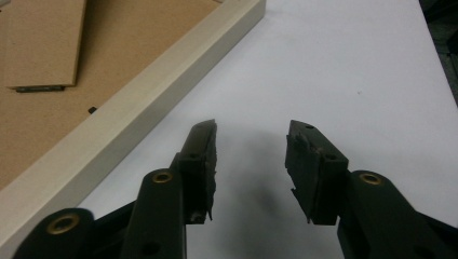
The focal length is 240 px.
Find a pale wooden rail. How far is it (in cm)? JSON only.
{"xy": [135, 113], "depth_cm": 13.1}
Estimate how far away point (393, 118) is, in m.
0.145
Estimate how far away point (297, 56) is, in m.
0.174
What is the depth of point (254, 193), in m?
0.123
